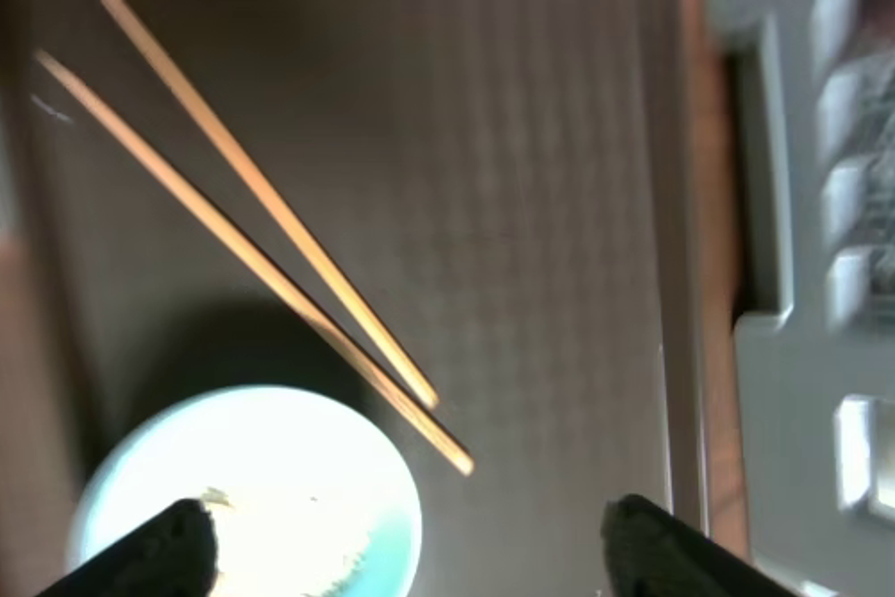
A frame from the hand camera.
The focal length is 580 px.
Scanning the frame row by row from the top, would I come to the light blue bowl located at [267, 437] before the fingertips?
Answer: yes
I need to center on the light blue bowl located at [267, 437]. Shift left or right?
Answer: left
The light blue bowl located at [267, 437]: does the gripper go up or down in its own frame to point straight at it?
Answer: down
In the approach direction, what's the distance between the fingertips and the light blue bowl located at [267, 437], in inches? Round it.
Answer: 5
